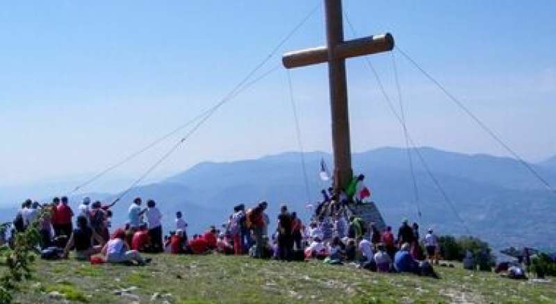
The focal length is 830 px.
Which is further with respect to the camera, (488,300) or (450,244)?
(450,244)

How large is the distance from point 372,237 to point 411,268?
13.7 feet

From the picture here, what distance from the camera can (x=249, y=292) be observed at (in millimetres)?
19203

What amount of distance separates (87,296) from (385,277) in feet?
36.8

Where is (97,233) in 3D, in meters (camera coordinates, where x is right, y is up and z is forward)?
(-6.14, -2.78, 28.23)

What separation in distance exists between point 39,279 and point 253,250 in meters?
12.7

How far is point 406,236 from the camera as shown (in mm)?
32469

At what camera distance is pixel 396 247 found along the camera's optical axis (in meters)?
31.3

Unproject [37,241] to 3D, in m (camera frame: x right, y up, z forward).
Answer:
(-2.38, -0.89, 8.22)

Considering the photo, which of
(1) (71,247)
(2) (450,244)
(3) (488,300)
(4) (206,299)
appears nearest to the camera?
(4) (206,299)

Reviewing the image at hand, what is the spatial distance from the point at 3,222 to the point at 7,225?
91mm

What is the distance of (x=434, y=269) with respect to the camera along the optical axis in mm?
30047

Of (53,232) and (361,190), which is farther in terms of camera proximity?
(361,190)

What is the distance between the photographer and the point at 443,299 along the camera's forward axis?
21078 mm

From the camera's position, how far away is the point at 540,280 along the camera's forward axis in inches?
1232

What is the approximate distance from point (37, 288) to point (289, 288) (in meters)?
6.59

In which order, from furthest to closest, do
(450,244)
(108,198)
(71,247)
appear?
(108,198) > (450,244) > (71,247)

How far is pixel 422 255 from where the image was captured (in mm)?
31875

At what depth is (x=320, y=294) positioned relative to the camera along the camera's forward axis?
784 inches

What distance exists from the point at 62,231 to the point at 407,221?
46.5 ft

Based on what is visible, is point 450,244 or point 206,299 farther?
point 450,244

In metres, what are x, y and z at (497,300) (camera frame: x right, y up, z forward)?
(5.76, -3.92, 21.80)

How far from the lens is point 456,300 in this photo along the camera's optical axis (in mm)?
21094
